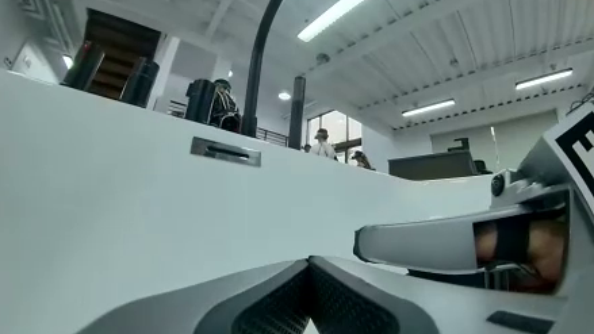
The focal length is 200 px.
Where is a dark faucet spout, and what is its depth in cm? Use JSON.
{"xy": [260, 45], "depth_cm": 40.0}
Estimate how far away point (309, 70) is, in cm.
368.2
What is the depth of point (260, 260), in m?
0.297
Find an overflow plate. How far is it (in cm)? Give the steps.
Position in the image: (223, 153)
Edge pixels: (192, 145), (261, 159)
Size in the image = sqrt((261 - 192)**2 + (159 - 145)**2) = 70 px
Real size ~ 10.9 cm
Distance = focal length * real size / size in the image = 200 * 10.9 / 70 = 31.1 cm
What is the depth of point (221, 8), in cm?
215.2
